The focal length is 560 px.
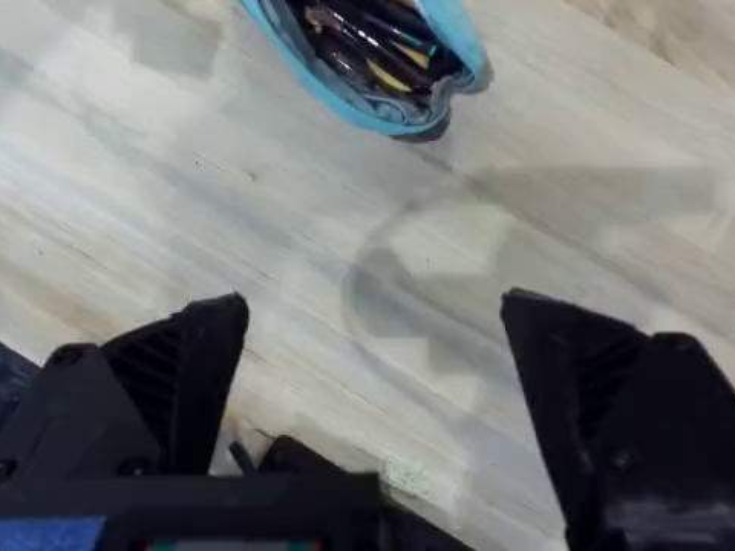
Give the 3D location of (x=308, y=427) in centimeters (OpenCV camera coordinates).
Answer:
(-4.8, 12.3, 45.5)

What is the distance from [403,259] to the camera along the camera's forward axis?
0.418 metres

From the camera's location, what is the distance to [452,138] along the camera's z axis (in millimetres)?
397

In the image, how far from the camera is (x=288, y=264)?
431 millimetres

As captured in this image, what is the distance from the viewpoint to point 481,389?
1.402 ft

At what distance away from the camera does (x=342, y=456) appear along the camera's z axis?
45.5cm

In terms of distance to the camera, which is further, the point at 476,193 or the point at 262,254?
the point at 262,254

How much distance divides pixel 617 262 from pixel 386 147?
0.184 m

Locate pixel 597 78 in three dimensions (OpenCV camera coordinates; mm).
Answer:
(155, -133, 375)

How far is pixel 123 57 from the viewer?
0.420 metres

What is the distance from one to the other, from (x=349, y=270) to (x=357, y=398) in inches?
4.07

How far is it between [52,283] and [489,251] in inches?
13.92

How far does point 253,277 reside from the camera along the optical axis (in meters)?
0.438

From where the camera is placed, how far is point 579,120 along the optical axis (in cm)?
38.2

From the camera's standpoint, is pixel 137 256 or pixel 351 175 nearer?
pixel 351 175

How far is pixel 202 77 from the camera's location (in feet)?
1.359

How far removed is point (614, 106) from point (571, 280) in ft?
0.404

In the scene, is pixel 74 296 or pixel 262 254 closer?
pixel 262 254

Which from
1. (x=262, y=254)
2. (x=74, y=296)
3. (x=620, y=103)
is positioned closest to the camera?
(x=620, y=103)

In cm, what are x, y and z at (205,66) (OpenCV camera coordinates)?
(-11.9, -15.5, 41.2)

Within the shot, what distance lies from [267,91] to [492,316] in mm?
235

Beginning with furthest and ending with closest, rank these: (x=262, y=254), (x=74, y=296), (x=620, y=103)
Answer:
(x=74, y=296) > (x=262, y=254) > (x=620, y=103)

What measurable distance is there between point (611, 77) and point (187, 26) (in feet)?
0.992
